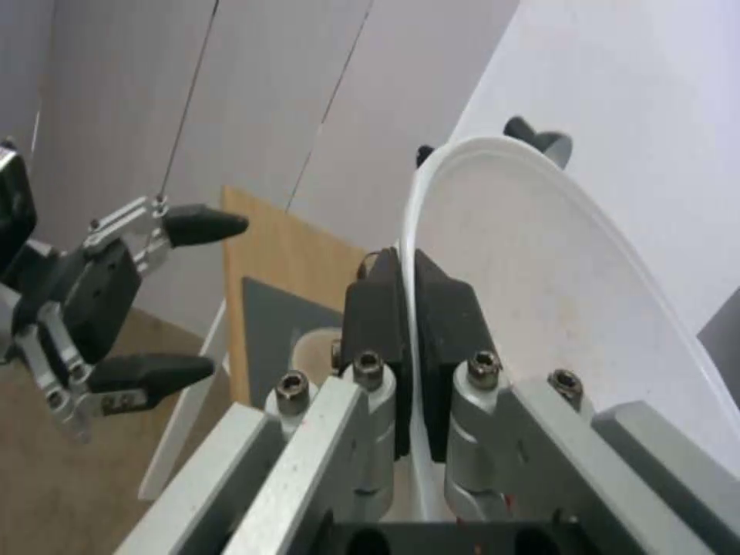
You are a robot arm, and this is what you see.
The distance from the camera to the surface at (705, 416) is 0.187 m.
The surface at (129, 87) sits 1.124 m from the camera.
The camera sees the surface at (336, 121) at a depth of 1.270 m.
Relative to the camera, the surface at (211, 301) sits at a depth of 1.488 m.
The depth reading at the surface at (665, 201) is 0.712 m.
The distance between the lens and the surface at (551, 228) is 0.213 m.
